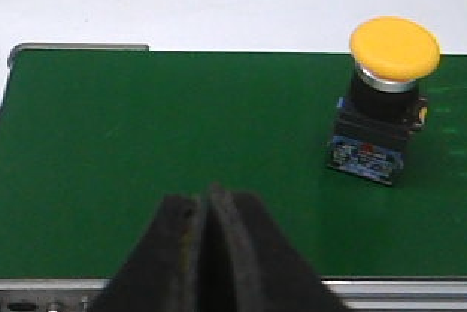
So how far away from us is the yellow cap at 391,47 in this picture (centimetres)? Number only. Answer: 31.1
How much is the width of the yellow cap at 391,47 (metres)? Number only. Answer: 0.037
